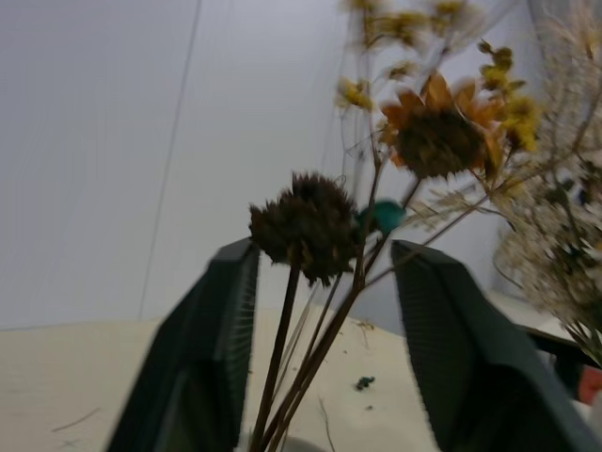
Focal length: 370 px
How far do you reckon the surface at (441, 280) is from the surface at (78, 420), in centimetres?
33.7 centimetres
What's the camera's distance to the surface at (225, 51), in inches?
23.3 inches
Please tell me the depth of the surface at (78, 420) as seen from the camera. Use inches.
11.6 inches
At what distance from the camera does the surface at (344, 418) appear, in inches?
15.8 inches
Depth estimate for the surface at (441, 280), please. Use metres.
0.074 metres
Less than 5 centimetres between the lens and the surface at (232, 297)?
no
